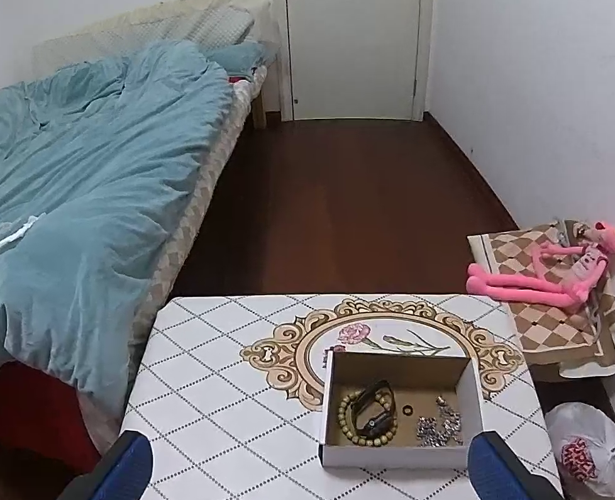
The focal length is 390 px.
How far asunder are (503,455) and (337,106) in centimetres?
253.9

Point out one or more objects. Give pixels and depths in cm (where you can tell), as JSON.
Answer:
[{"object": "pink plush toy", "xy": [557, 272], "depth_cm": 95.0}, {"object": "open cardboard box", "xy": [473, 391], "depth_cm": 39.8}, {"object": "small dark ring", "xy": [407, 411]}, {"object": "white patterned table", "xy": [255, 498], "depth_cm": 36.3}, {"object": "white plastic bag", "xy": [588, 454], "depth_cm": 57.7}, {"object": "closed door", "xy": [349, 7], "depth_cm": 198.1}]

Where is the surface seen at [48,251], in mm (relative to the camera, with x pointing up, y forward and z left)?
(15, 473, 375)

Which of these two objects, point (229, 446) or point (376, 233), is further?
point (376, 233)

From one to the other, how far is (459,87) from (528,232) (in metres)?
1.145

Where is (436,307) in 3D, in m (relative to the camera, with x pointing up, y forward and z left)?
(-0.085, 0.580, -0.202)

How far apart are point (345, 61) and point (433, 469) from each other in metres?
2.328

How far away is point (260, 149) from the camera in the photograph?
214.3 cm

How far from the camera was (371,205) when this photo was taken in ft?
5.425

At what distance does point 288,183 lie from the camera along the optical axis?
181.6 centimetres

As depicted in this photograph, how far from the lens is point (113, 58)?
5.357 feet

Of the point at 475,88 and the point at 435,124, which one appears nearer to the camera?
the point at 475,88

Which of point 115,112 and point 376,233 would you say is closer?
point 115,112

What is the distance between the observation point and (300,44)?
2.135 metres

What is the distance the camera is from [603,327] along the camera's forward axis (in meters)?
0.781

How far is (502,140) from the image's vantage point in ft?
4.775

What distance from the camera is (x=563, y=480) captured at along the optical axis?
0.625 m

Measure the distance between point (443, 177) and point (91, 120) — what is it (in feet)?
5.275
